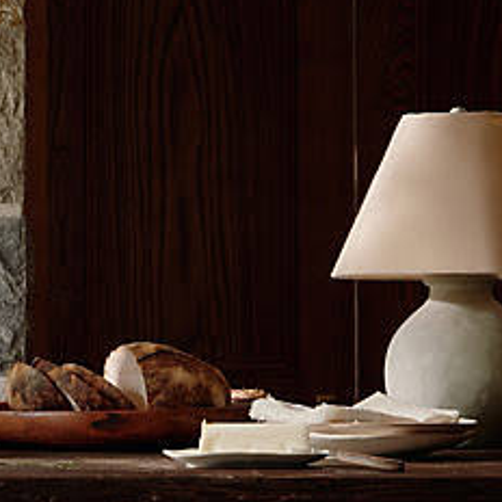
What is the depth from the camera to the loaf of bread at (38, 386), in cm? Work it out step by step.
Edges: (6, 400), (69, 400)
True size across the view ~ 8.4 cm
Size in pixels = 69 - 6 = 63 px
Focal length ~ 2430 px
Distance = focal length * true size / size in pixels = 2430 * 8.4 / 63 = 324.0 cm
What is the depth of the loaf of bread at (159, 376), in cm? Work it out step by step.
Edges: (102, 372), (227, 379)
True size across the view ~ 17.1 cm
Size in pixels = sqrt((227 - 102)**2 + (379 - 372)**2) = 125 px
Distance = focal length * true size / size in pixels = 2430 * 17.1 / 125 = 332.4 cm
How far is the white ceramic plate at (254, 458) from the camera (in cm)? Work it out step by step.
Edges: (163, 456), (322, 459)
True size across the view ~ 18.7 cm
Size in pixels = sqrt((322 - 163)**2 + (459 - 456)**2) = 159 px
Distance = focal length * true size / size in pixels = 2430 * 18.7 / 159 = 285.8 cm
